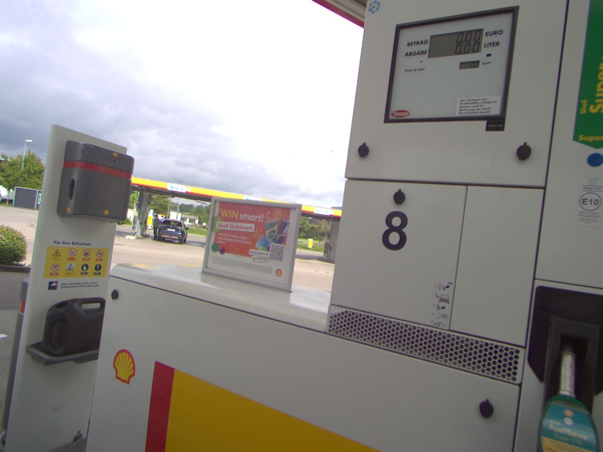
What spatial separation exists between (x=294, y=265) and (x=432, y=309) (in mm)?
12333

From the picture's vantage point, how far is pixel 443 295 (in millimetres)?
10892

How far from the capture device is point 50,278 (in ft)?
25.2

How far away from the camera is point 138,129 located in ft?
6.64

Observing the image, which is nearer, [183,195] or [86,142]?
[86,142]

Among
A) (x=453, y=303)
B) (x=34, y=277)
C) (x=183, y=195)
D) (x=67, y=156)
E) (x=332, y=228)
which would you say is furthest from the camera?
(x=332, y=228)

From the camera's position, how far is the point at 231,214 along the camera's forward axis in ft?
5.27

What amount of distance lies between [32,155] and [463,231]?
5255cm

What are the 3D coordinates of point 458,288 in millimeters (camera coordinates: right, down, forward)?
(8712, 3338, 20635)

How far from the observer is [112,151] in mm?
2188

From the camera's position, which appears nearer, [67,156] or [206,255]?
[67,156]

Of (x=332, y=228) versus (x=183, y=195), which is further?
(x=332, y=228)

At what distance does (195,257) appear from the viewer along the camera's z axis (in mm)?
18219

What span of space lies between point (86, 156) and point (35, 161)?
191 feet

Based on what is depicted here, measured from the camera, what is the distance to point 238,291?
9.07 m

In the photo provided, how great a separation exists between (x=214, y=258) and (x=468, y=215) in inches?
660

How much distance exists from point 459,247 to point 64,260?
24.8 meters

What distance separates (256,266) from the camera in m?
17.9

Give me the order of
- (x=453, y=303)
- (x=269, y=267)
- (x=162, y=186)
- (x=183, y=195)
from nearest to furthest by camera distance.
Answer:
(x=453, y=303)
(x=269, y=267)
(x=162, y=186)
(x=183, y=195)

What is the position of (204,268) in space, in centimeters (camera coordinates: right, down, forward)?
(-382, 163, 1462)

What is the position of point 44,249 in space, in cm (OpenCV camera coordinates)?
(-933, 84, 1343)

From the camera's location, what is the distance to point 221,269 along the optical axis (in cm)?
1505

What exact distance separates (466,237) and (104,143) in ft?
91.4
